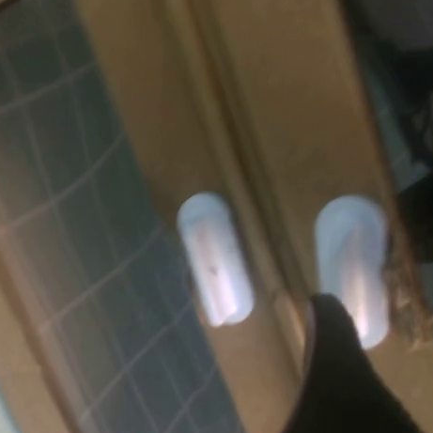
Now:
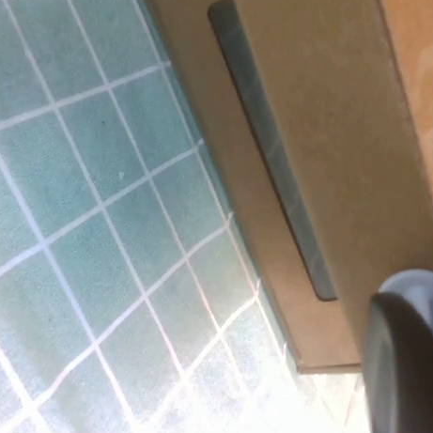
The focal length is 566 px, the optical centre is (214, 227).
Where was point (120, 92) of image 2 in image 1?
out of view
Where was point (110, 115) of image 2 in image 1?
out of view
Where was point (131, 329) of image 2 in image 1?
out of view
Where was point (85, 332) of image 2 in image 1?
out of view
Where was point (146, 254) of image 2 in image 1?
out of view
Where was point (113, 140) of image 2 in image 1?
out of view
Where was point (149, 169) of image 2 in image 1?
out of view
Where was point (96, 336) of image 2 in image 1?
out of view
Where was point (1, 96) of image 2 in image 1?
out of view
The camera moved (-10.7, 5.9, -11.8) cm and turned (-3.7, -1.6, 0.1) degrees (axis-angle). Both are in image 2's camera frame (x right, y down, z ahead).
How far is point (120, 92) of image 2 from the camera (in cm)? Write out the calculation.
Match in image 1: out of view, so can't triangulate
Depth ≈ 28.9 cm
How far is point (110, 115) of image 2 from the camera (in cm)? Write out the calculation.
Match in image 1: out of view, so can't triangulate
Depth ≈ 27.9 cm
